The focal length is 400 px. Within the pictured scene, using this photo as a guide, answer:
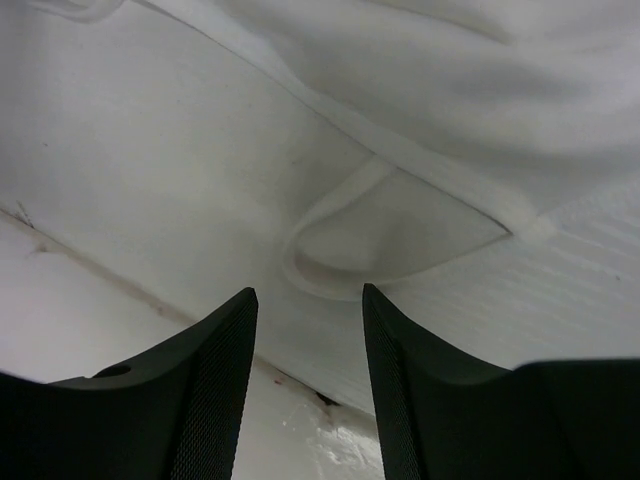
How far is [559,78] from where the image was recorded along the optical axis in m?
0.110

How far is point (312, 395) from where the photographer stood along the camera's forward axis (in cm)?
17.9

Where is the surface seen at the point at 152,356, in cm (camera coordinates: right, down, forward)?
(-3.7, 2.5, 8.5)

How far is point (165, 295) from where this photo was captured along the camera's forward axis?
0.195 metres

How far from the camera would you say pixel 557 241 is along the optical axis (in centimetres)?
12.4

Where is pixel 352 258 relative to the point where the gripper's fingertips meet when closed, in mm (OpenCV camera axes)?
(17, -14, 3)

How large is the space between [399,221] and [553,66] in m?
0.064

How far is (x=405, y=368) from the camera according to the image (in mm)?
76

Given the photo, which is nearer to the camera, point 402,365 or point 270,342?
point 402,365

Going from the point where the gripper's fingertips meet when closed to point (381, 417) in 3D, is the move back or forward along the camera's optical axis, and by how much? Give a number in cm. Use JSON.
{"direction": "back", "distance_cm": 4.2}

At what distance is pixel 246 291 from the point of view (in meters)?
0.142

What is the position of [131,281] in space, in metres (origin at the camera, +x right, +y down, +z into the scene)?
(-0.097, 0.019, 0.200)

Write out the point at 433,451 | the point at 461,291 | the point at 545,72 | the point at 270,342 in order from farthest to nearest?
the point at 270,342 > the point at 461,291 > the point at 545,72 > the point at 433,451

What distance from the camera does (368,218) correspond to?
0.144 meters

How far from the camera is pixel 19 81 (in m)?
0.186

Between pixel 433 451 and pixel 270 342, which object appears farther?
pixel 270 342

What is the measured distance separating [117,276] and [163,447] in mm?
160

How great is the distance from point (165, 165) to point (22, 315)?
15.8 centimetres

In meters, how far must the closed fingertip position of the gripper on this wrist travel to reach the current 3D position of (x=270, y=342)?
0.045

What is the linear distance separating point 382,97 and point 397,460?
0.105m

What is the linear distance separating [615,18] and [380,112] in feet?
0.217

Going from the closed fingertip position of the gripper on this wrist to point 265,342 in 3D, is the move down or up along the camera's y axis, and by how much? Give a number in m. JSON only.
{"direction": "down", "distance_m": 0.026}

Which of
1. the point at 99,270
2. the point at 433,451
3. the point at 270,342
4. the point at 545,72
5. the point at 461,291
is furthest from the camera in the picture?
the point at 99,270

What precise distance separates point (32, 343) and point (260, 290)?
0.180m

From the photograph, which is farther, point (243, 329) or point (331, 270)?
point (331, 270)

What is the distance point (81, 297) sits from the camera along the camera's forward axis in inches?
8.43

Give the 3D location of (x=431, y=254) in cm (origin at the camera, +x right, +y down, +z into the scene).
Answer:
(3.9, 0.4, 14.0)
